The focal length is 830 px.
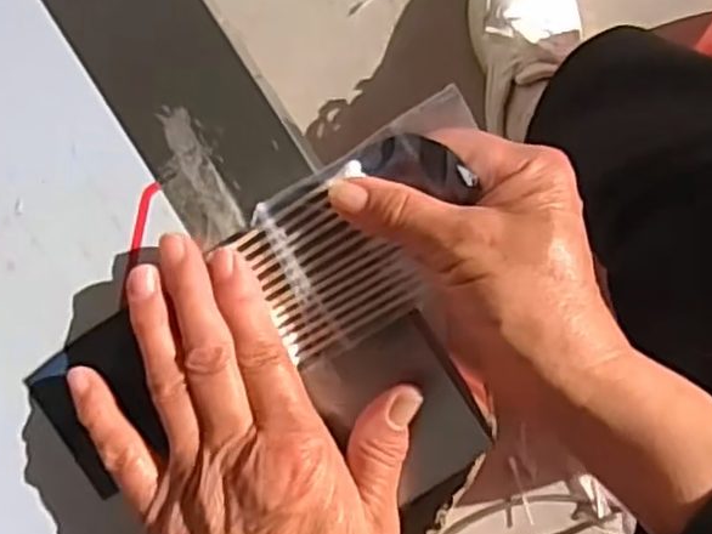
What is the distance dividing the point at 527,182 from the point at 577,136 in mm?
263

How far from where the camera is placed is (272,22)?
788 millimetres

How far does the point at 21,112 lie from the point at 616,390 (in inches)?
10.04

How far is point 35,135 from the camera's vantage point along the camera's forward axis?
0.343 metres

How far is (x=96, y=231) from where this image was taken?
1.117 feet

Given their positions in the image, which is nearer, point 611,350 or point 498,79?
point 611,350

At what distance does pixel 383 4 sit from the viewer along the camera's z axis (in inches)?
30.67

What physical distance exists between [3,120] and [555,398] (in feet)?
0.802

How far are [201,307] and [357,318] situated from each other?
2.38 inches

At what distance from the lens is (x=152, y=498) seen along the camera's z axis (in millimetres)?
318

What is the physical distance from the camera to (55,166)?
342 millimetres

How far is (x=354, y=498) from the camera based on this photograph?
306 millimetres

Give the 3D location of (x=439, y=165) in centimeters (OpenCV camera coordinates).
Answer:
(3.2, -3.9, 31.7)

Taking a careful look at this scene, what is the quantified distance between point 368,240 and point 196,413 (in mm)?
92

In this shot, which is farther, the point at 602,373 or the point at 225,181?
the point at 225,181

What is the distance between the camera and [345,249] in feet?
1.071

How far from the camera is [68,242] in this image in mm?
343

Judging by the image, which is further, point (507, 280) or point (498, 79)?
point (498, 79)

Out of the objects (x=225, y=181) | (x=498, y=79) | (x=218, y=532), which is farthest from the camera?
(x=498, y=79)

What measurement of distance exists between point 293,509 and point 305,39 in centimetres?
58.0

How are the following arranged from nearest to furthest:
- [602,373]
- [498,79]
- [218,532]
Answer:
[602,373]
[218,532]
[498,79]

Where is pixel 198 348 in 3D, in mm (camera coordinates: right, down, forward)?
(-58, 30, 312)

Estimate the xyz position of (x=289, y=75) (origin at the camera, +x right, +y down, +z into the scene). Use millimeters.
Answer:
(-64, -185, 798)
